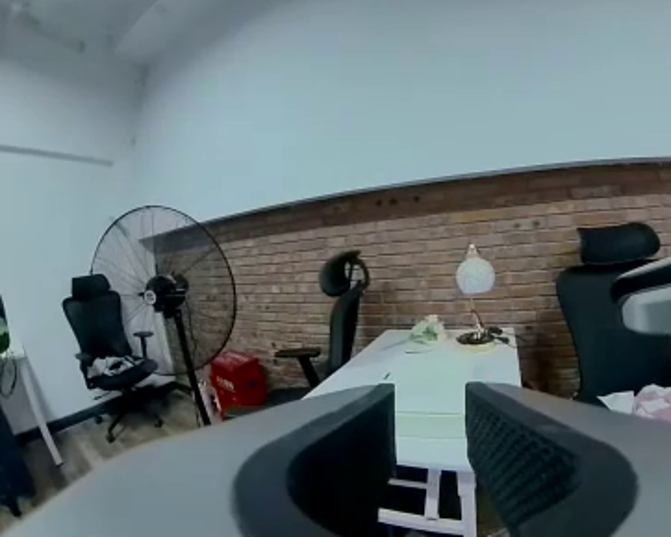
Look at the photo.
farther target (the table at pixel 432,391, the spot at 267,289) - the spot at 267,289
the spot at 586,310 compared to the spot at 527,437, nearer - the spot at 527,437
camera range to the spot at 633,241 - 0.62 m
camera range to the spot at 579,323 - 0.71 m
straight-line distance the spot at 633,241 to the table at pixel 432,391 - 0.90 m
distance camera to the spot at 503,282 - 1.05 m
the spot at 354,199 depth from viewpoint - 1.40 m
